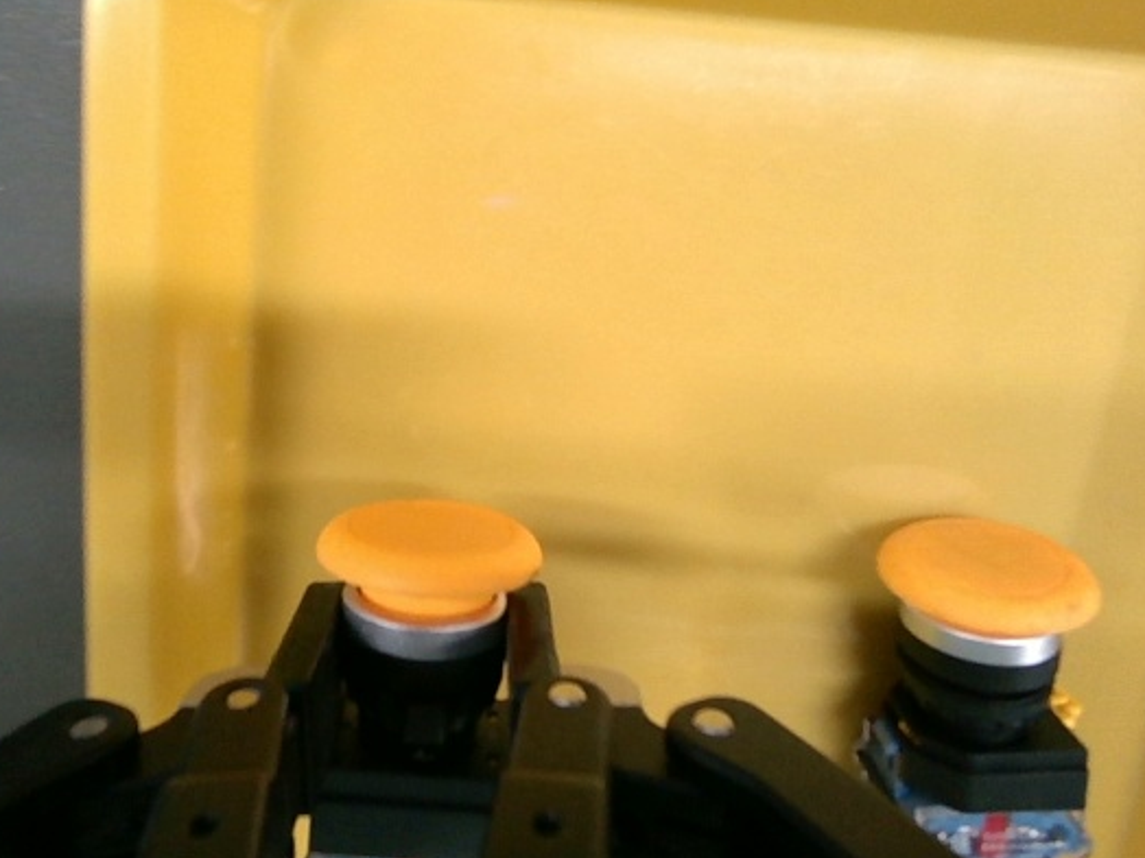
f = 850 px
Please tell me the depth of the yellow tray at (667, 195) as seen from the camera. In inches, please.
7.0 in
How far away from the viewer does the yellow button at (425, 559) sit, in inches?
5.4 in
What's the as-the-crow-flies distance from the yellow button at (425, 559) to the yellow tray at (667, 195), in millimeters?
93 mm
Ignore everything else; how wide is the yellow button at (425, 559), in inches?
1.5 in
